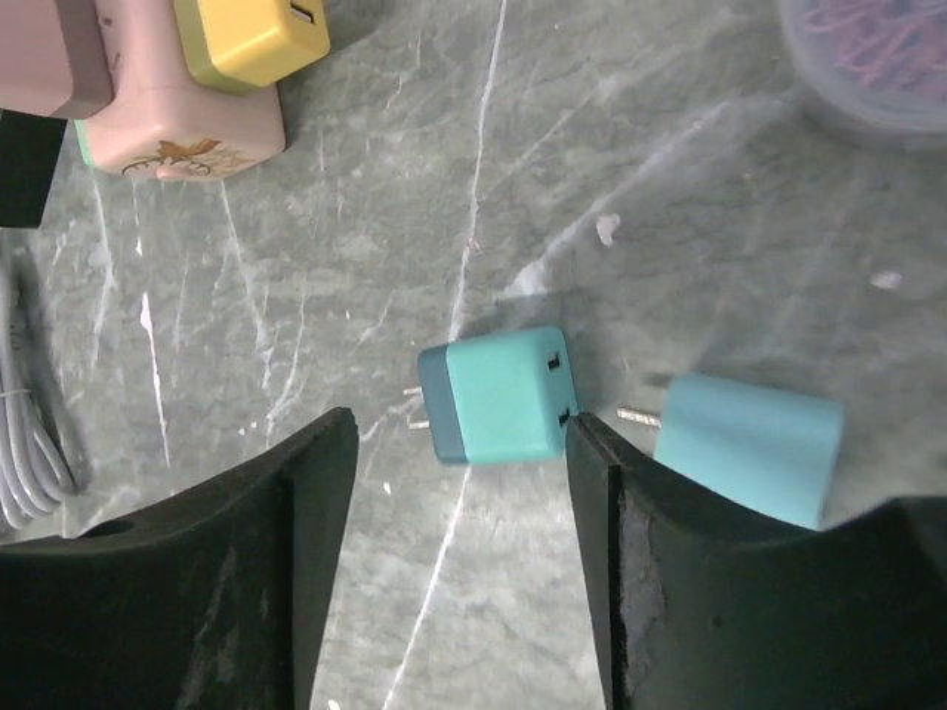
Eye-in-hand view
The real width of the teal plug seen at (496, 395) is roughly 1.9 inches.
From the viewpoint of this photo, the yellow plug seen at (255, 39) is 7.3 inches away.
